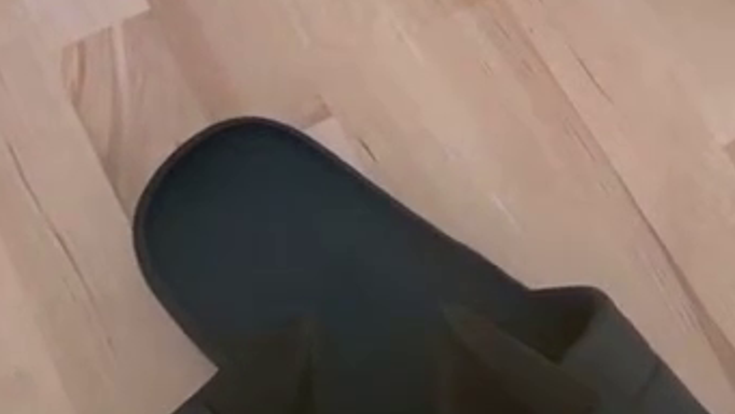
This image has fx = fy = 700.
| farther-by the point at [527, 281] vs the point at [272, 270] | 4 cm. |
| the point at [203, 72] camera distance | 29 cm. |
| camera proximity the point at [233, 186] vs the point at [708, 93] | The point at [233, 186]. |
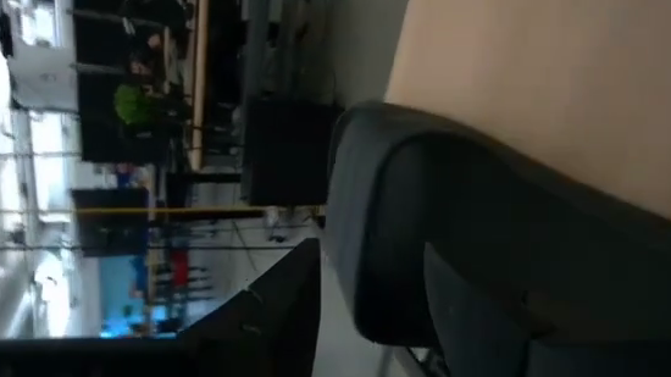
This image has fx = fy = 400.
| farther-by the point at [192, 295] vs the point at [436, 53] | 432 cm. |
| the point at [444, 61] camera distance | 19 cm. |
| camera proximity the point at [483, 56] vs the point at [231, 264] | The point at [483, 56]. |
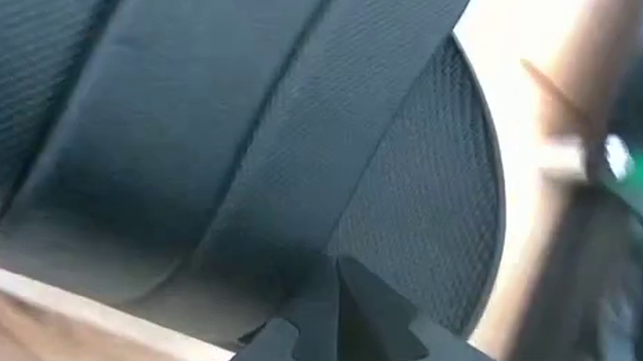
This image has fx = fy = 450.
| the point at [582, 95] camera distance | 18 cm. |
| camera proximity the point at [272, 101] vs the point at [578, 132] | The point at [272, 101]. |
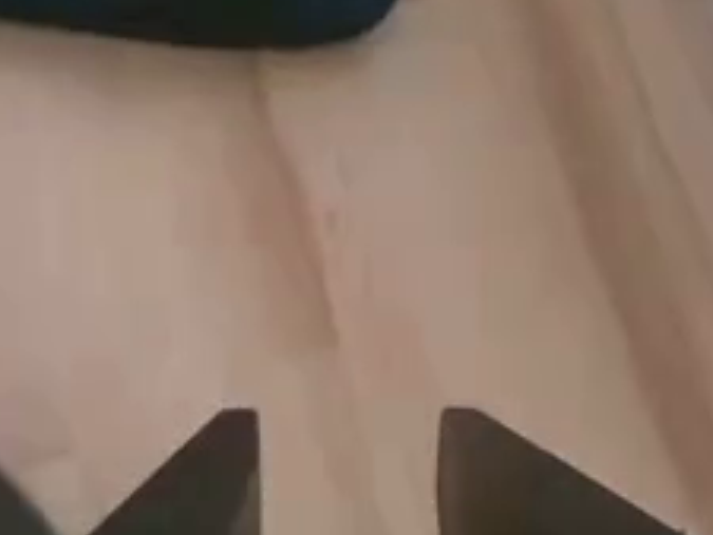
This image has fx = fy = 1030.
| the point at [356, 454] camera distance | 34 cm. |
